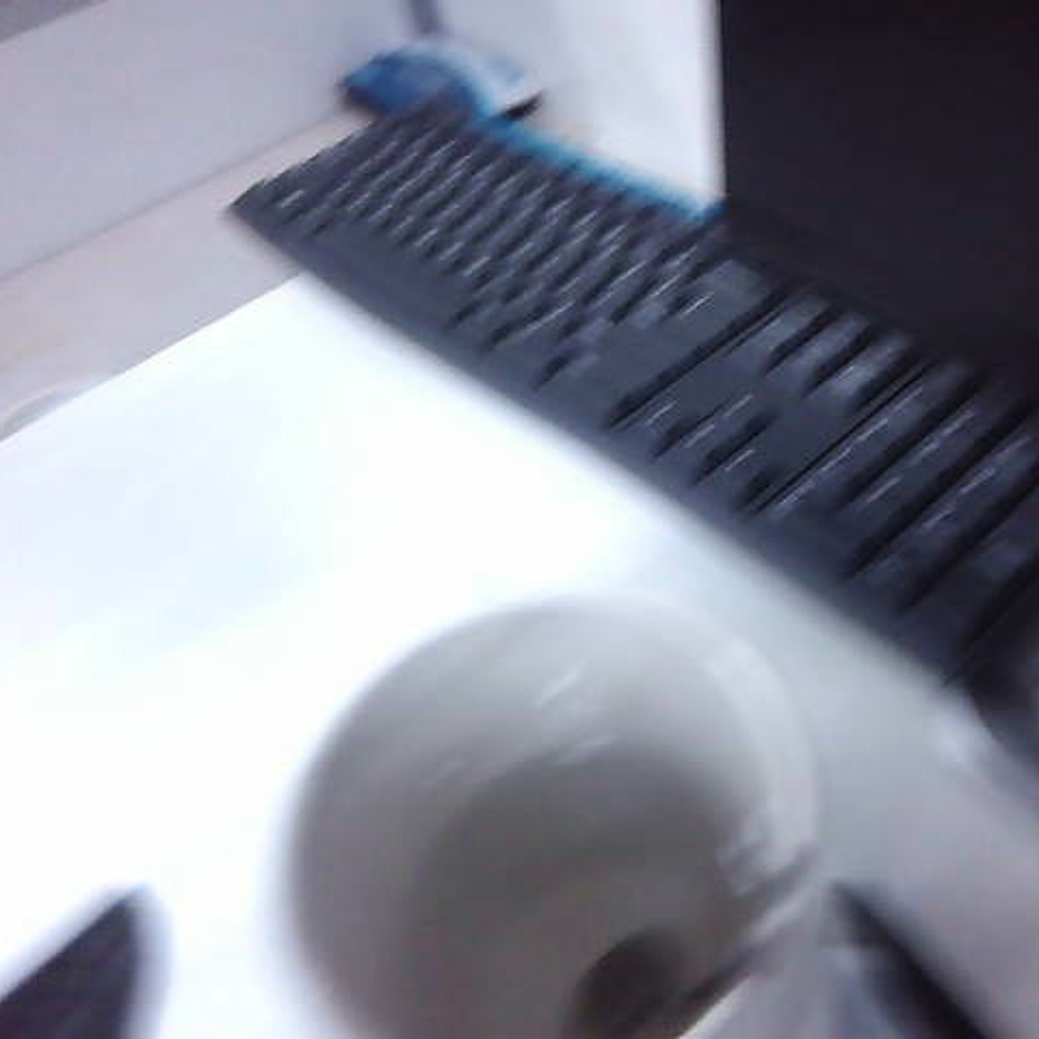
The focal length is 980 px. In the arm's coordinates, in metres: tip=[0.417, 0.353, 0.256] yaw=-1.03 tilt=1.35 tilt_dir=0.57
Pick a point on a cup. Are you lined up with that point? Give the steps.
Cup: at (555, 834)
Going straight down, the gripper lands: below the picture
Offset right in the picture ~ -0.010 m
Offset up in the picture ~ 0.055 m
Picture right, in the arm's axes = (cos(yaw), sin(yaw)) = (cos(-1.03), sin(-1.03)) = (0.515, -0.857)
Picture up, in the arm's axes = (-sin(yaw), cos(yaw)) = (0.857, 0.515)
Move = offset right * picture right + offset up * picture up = -0.010 * (0.515, -0.857) + 0.055 * (0.857, 0.515) = (0.042, 0.037) m
New position = tip + move = (0.417, 0.353) + (0.042, 0.037) = (0.459, 0.390) m
Distance to move = sqrt(0.042**2 + 0.037**2) = 0.056 m
Lined up (within 0.02 m)? 0.056 >= 0.02, so no
